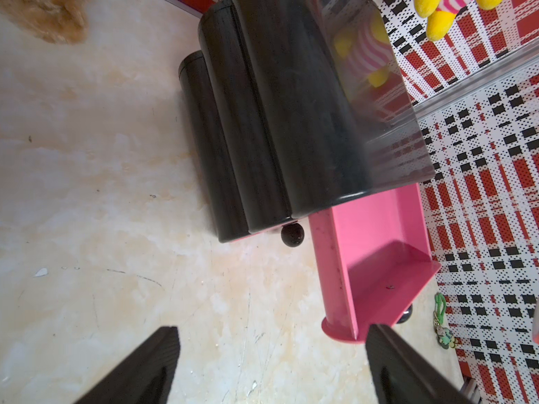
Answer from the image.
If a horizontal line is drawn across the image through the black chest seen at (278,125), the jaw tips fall below it.
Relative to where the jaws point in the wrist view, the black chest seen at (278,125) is 6.1 cm up.
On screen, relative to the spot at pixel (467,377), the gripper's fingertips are higher.
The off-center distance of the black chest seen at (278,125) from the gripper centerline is 0.6 cm right.
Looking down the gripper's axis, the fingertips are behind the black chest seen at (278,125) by 10.7 cm.
